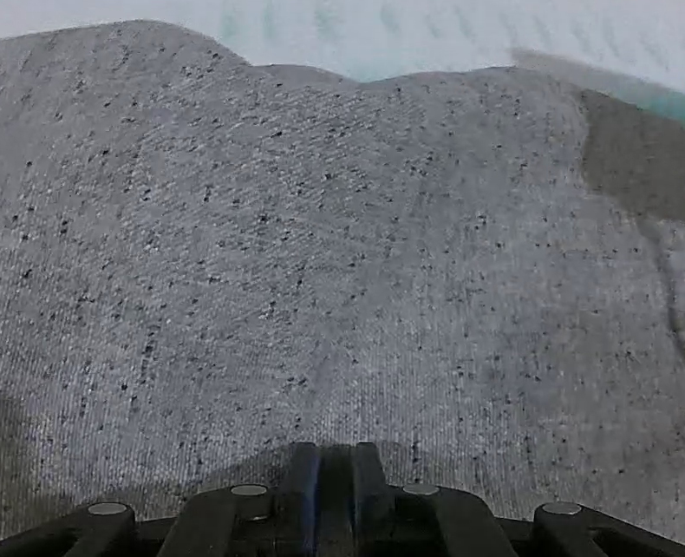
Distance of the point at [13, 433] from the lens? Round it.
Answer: 13 cm
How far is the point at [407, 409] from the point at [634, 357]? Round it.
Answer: 6 cm
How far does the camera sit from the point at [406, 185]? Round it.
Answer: 17 cm
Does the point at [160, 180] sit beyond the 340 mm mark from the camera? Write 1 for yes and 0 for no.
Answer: 0
